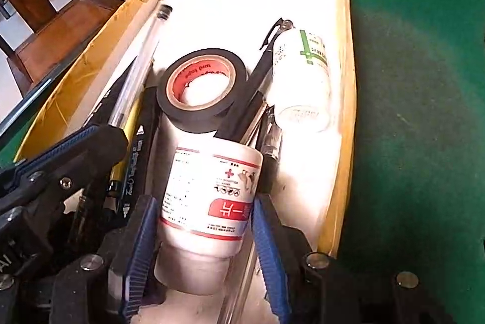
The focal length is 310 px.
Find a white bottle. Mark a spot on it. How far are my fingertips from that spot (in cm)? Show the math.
Where the fingertips would meet: pixel (207, 207), depth ≈ 12.9 cm
White bottle: pixel (212, 179), depth ≈ 10.6 cm
Ahead = object depth - fingertip depth = 10.6 - 12.9 = -2.3 cm
Right of the fingertips ≈ 0.2 cm
Down from the fingertips ≈ -1.6 cm
Straight-line distance = sqrt(ahead^2 + right^2 + down^2) = sqrt((-2.3)^2 + 0.2^2 + (-1.6)^2) = 2.8 cm
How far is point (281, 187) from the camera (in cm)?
15.4
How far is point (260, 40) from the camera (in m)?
0.213
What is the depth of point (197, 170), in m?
0.109
